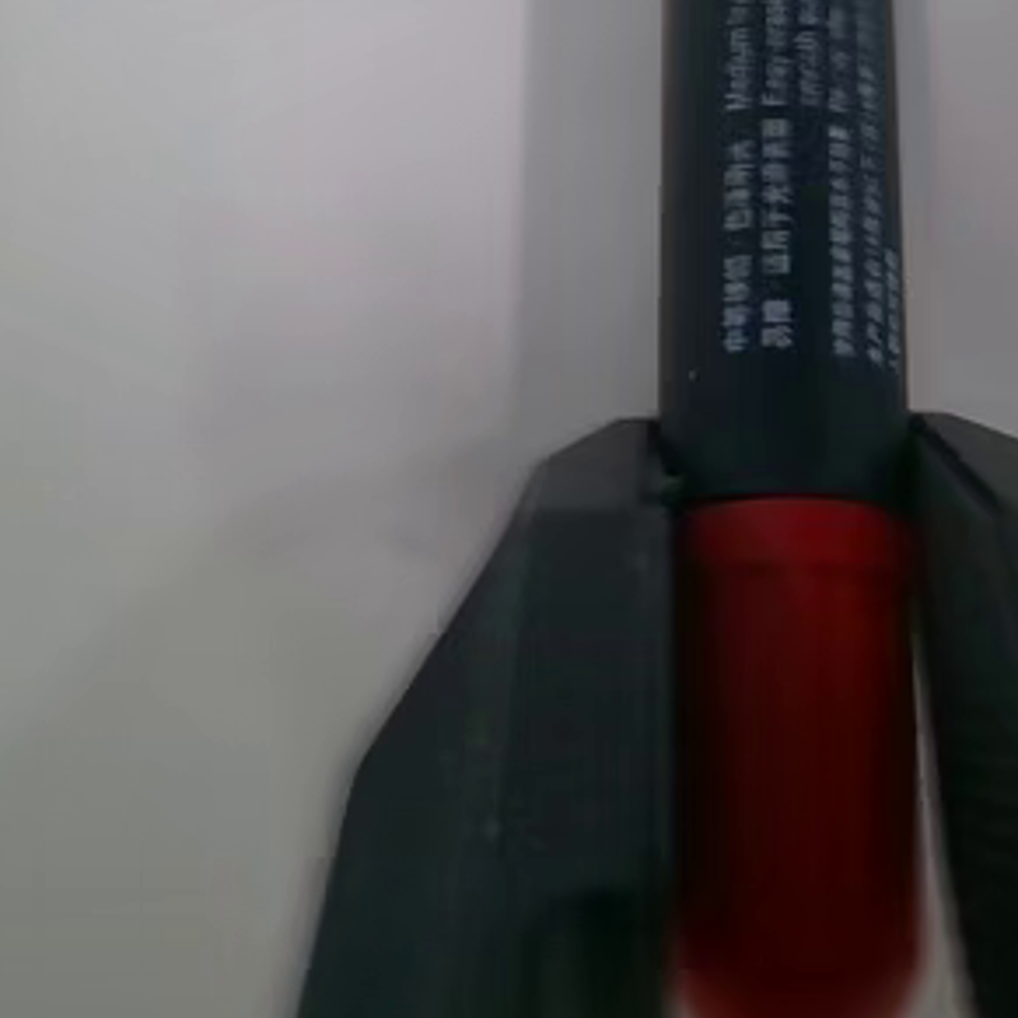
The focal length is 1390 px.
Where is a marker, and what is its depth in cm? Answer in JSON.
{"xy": [781, 197], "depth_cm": 9.3}
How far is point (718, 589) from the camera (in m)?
0.085
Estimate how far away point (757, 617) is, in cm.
8.3
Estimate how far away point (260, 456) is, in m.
0.103
